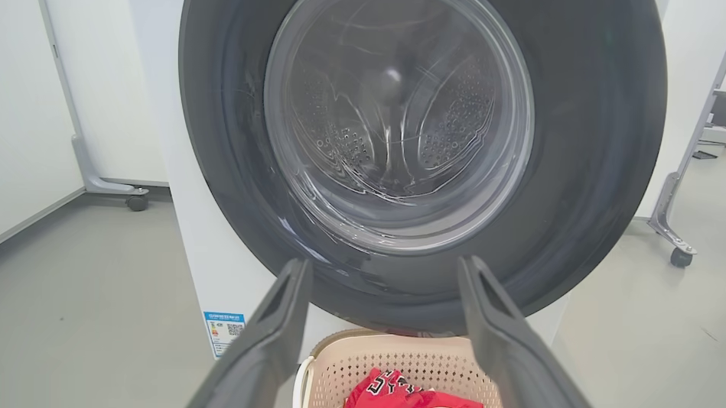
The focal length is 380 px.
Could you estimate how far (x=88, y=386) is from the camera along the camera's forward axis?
1.870 ft

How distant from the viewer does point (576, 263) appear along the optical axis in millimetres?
327

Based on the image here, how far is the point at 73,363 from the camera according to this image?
1.967 feet

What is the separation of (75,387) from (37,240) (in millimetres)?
451

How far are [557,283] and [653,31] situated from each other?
21.6 cm

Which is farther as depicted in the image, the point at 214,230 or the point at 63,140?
the point at 63,140

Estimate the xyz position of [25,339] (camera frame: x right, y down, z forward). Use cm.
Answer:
(-56.1, 22.6, 62.2)

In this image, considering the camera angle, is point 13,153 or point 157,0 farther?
point 13,153

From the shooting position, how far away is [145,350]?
63.7 centimetres

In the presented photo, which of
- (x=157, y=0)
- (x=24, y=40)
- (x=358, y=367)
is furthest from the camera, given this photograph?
(x=24, y=40)

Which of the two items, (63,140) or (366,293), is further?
(63,140)

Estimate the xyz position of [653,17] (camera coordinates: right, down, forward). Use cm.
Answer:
(19.6, -12.6, 23.8)

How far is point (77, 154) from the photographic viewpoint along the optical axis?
976mm

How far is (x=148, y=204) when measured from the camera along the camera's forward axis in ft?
3.42

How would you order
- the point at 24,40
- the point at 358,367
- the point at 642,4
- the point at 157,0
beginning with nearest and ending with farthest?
the point at 642,4, the point at 157,0, the point at 358,367, the point at 24,40

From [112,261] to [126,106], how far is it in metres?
0.37

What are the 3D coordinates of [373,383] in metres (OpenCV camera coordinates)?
(0.014, 0.232, 0.482)

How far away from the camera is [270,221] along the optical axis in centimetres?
42.6

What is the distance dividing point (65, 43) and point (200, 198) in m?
0.73

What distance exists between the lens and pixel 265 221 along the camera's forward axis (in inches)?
16.69

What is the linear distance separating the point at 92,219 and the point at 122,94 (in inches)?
12.57

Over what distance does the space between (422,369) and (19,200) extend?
3.125 ft

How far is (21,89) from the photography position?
80.9 centimetres
